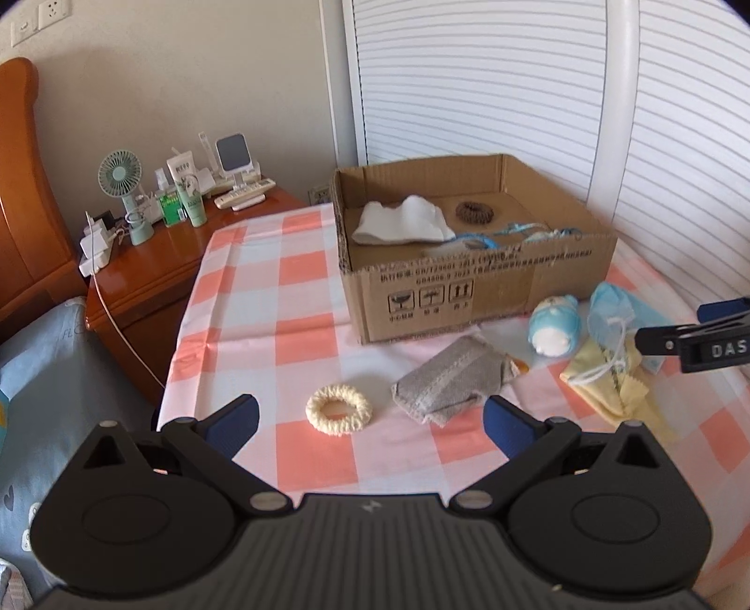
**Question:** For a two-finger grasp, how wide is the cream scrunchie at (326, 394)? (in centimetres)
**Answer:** Around 4.4 centimetres, I'd say.

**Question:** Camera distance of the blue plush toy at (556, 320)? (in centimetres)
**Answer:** 24.4 centimetres.

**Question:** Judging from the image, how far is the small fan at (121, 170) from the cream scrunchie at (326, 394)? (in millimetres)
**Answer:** ~671 millimetres

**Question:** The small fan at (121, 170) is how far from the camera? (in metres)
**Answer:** Its depth is about 0.544 metres.

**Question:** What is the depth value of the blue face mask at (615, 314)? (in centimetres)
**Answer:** Close to 20.7 centimetres.

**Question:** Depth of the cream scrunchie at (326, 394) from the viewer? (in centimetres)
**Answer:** Depth: 25.2 centimetres.

